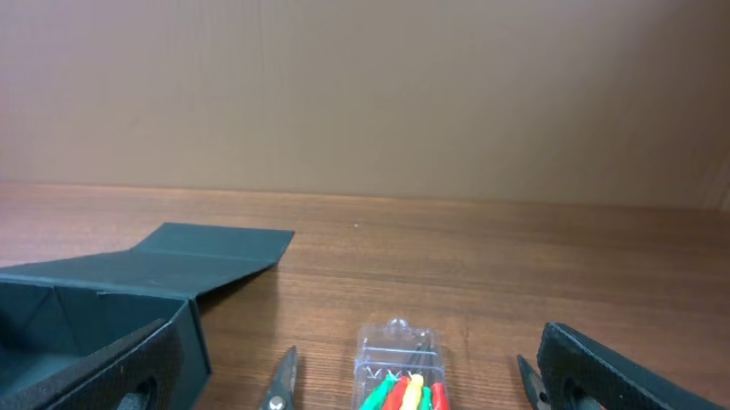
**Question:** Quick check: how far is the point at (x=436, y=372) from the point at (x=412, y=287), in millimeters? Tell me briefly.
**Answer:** Best guess: 128 mm.

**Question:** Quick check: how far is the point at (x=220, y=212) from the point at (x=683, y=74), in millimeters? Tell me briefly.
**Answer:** Best guess: 715 mm.

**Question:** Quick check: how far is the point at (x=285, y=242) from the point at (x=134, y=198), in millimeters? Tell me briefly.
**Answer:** Best guess: 322 mm.

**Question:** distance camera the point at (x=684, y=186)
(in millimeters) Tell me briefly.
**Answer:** About 592 mm.

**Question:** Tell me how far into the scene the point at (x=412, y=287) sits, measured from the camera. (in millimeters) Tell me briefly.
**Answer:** Maybe 419 mm.

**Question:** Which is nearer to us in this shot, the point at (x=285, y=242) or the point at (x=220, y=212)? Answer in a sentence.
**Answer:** It looks like the point at (x=285, y=242) is nearer.

